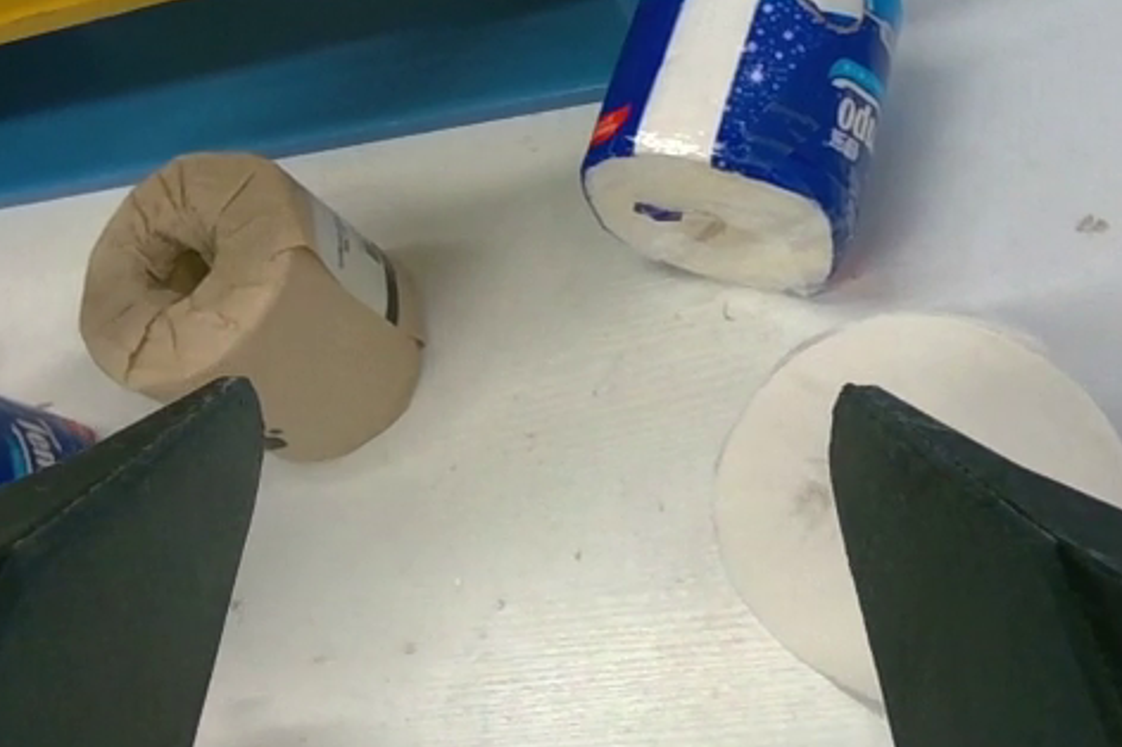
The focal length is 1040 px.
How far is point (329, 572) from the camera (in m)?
0.457
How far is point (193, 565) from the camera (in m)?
0.121
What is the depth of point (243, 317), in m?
0.389
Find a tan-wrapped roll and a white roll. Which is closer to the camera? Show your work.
Tan-wrapped roll: pixel (238, 286), depth ~ 39.5 cm
White roll: pixel (973, 374), depth ~ 29.2 cm
Comparison: 29.2 < 39.5
Closer to the camera: white roll
